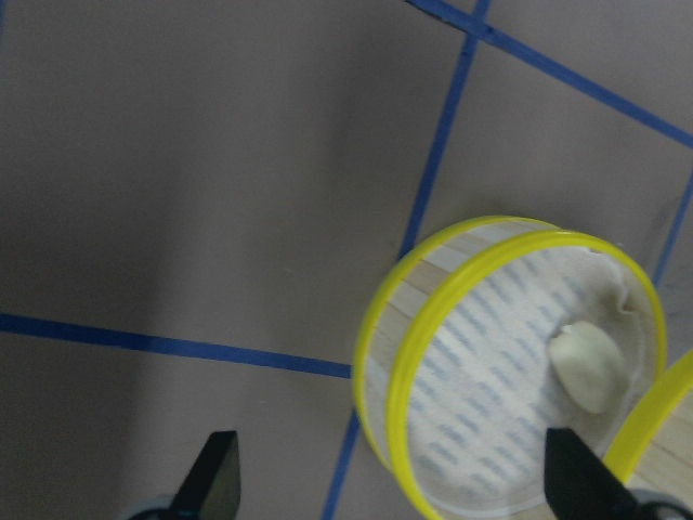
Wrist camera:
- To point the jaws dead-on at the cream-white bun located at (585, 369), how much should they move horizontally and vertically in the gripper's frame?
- The in-plane displacement from the gripper axis to the cream-white bun located at (585, 369) amounts to 5.4 in right and 1.2 in down.
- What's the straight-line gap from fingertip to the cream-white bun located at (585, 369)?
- The separation between the fingertips and the cream-white bun located at (585, 369) measures 8.4 in.
